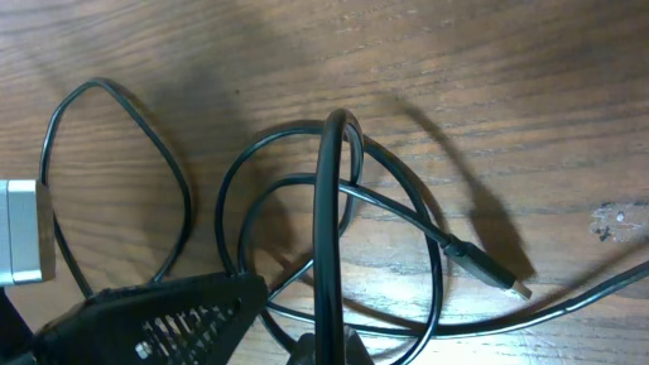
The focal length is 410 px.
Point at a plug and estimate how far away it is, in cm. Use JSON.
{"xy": [462, 251], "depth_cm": 18.1}
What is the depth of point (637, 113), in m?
0.153
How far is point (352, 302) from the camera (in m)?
0.219
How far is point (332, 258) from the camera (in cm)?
8.5
